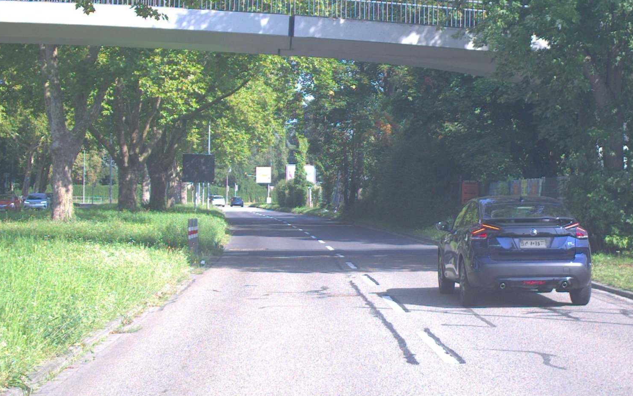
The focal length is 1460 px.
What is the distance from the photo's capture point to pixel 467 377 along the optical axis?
12.5m

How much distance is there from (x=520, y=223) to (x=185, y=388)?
839 centimetres

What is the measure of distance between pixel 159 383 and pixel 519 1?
58.1 ft

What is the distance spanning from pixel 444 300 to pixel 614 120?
30.5ft

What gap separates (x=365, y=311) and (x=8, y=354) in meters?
8.72

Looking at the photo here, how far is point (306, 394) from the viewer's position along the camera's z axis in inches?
449

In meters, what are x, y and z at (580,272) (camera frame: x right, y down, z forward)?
(3.44, 0.97, 18.94)

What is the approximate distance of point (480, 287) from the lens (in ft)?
64.7

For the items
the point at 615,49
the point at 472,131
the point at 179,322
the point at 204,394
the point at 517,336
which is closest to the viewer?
the point at 204,394

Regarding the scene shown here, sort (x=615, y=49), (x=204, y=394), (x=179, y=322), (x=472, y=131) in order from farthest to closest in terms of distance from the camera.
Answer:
(x=472, y=131), (x=615, y=49), (x=179, y=322), (x=204, y=394)

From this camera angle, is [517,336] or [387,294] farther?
[387,294]

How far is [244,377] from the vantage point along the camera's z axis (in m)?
12.5

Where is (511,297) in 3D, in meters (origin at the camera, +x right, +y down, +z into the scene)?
(2.60, 1.32, 19.46)

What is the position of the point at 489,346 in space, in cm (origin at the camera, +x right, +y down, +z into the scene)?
(180, 153, 1512)

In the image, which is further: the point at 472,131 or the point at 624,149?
the point at 472,131

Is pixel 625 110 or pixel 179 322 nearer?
pixel 179 322

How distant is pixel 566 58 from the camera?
2954 centimetres

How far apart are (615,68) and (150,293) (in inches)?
533

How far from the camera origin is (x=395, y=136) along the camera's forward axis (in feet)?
220

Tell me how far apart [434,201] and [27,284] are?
41395 mm

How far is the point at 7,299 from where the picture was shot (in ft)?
45.8

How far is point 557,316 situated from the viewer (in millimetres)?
18694

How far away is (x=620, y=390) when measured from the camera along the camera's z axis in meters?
11.6
